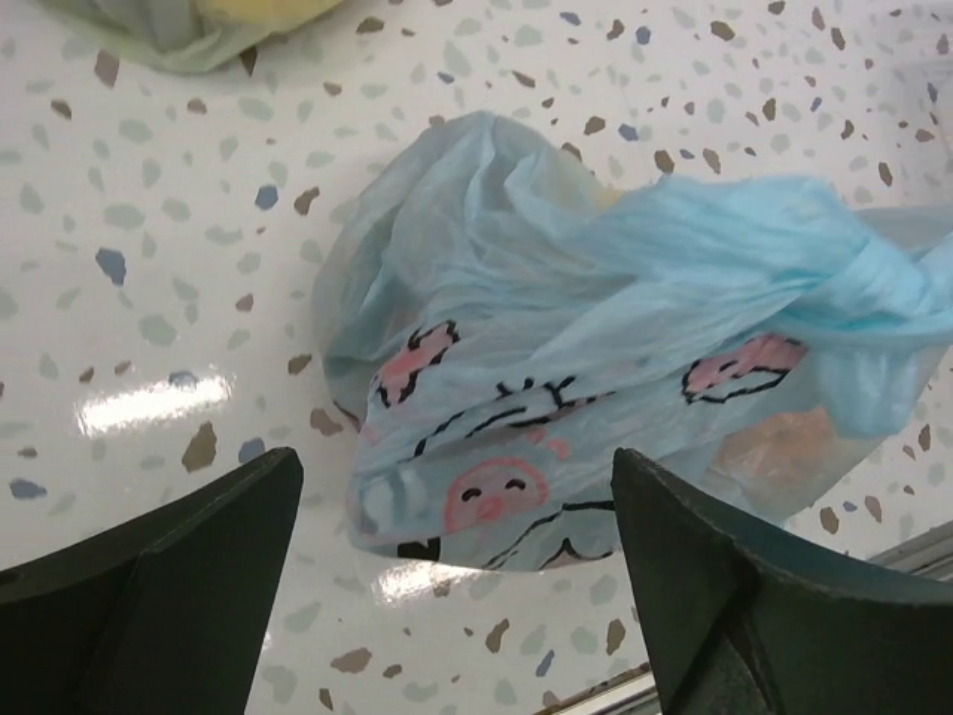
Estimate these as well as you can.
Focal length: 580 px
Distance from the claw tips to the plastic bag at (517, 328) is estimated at 5.0 centimeters.
